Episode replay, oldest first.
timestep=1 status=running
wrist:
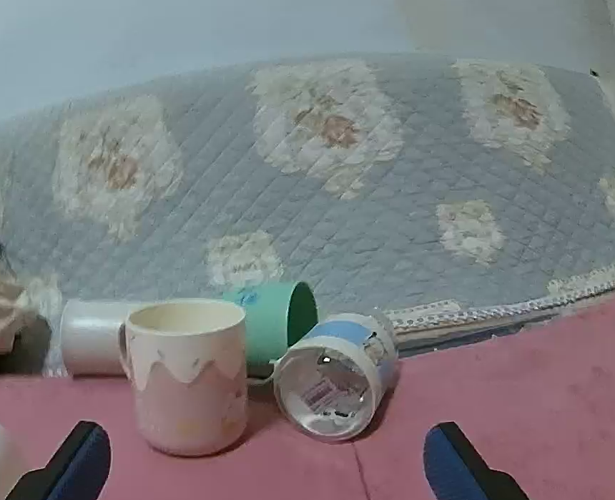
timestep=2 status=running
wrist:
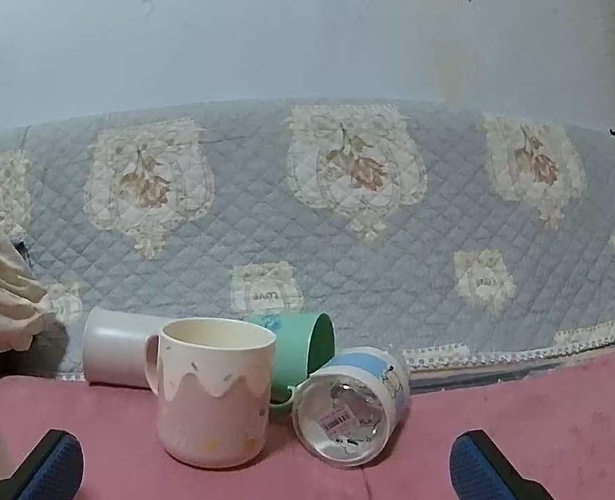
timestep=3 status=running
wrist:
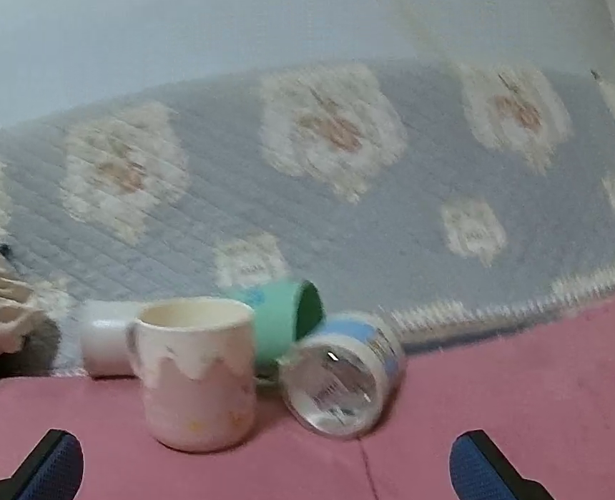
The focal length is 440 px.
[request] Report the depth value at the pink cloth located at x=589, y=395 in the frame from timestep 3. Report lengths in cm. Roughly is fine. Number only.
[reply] 27
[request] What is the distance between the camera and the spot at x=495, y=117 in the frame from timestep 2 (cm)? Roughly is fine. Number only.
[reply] 62
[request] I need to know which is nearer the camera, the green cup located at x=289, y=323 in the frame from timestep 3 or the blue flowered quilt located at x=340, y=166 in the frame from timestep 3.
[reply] green cup
